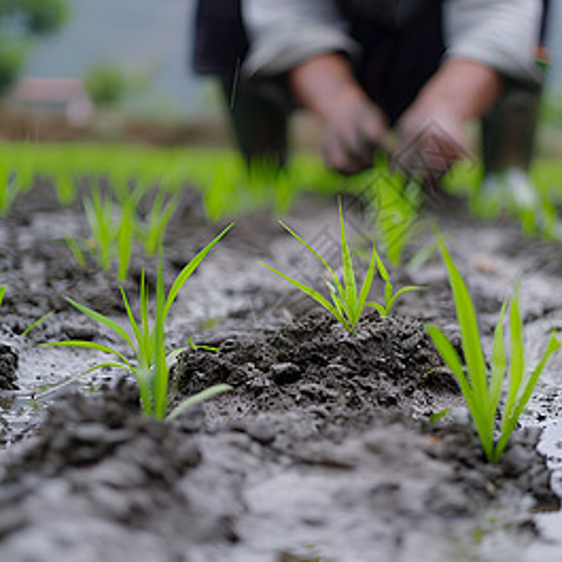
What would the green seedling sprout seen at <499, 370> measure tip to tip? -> approximately 0.5 ft
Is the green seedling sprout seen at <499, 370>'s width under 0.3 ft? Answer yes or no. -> yes
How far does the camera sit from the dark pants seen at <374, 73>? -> approximately 5.7 ft
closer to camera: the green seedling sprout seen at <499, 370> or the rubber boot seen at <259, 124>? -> the green seedling sprout
